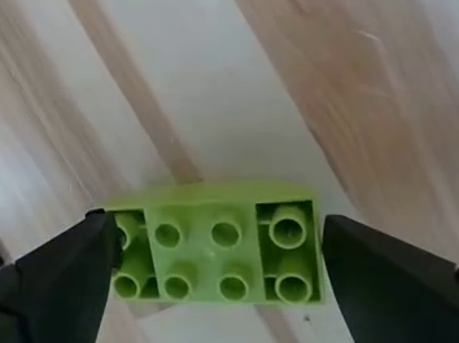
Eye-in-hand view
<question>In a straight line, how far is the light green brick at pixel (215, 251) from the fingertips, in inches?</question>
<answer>0.2 inches</answer>
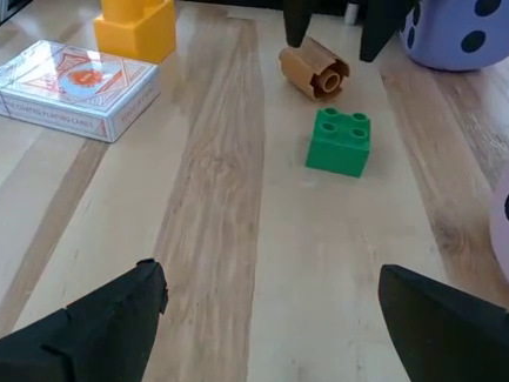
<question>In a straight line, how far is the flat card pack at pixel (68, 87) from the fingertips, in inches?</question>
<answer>7.4 inches</answer>
